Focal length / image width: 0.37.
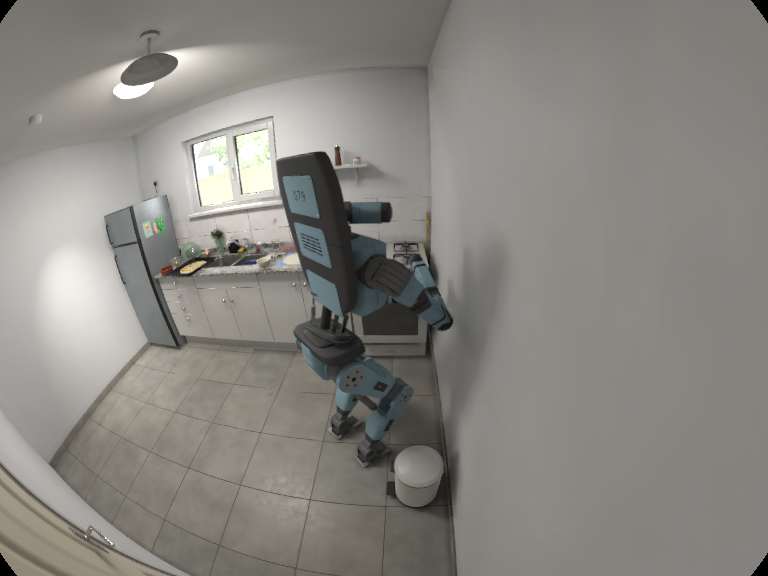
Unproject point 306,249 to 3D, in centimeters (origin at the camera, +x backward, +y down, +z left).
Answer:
(-111.0, -15.7, 31.6)

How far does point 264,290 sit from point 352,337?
134.1cm

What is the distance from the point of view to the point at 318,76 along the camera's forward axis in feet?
6.249

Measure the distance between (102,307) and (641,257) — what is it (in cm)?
365.4

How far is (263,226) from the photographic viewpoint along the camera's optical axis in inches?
100.70

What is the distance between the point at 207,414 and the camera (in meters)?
1.830

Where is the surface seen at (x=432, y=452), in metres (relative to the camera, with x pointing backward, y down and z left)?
(-1.245, 0.834, -0.246)

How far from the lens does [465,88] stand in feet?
2.928

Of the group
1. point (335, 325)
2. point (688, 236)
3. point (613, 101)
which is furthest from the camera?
point (335, 325)

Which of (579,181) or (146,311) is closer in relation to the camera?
(579,181)

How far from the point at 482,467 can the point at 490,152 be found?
1033mm

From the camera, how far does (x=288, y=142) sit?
2188mm

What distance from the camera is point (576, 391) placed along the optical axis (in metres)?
0.354

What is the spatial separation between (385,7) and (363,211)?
107.2 cm

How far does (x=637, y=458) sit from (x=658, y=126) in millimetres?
371

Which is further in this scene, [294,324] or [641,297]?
[294,324]

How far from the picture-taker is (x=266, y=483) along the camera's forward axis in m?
1.372

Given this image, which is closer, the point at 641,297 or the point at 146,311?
the point at 641,297

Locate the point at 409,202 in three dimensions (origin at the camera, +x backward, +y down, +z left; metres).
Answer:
(-2.405, -0.756, -0.226)

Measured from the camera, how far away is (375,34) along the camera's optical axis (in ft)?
3.930

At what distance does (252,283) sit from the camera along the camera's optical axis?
2.213 metres

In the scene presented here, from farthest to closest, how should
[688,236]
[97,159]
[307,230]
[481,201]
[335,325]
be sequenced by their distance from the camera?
1. [97,159]
2. [335,325]
3. [307,230]
4. [481,201]
5. [688,236]

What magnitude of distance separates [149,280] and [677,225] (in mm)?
3315
